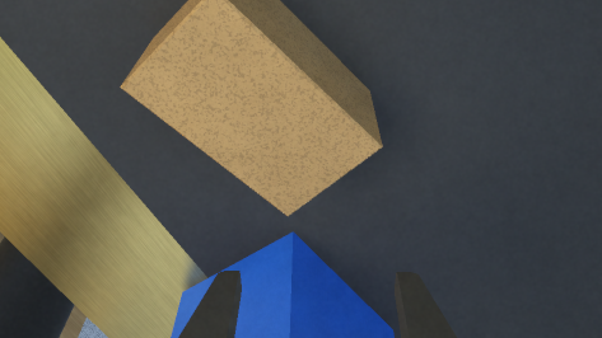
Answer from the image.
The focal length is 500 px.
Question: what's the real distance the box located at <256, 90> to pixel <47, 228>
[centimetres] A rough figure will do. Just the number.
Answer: 15

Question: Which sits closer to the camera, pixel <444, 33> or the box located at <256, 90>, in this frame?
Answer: box located at <256, 90>

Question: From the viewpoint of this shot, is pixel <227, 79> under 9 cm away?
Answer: nope

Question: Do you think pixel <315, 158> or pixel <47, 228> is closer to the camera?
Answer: pixel <315, 158>

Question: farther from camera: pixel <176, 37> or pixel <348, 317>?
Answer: pixel <348, 317>

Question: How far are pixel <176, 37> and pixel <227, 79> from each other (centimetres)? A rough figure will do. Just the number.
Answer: 2

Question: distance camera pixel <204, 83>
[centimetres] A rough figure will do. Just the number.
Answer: 15

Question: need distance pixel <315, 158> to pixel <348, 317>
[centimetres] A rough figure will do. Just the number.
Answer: 11

